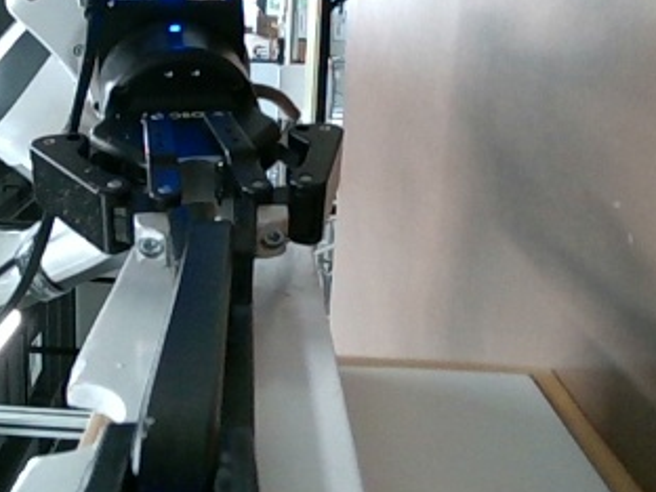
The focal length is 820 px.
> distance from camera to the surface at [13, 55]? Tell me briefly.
Approximately 43.7 cm.
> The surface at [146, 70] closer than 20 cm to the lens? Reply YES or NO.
NO
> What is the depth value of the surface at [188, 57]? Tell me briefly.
30.7 cm from the camera.
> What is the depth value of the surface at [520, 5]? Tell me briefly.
Somewhere near 46.4 cm.
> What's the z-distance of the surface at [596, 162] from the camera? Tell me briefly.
That's 36.2 cm.
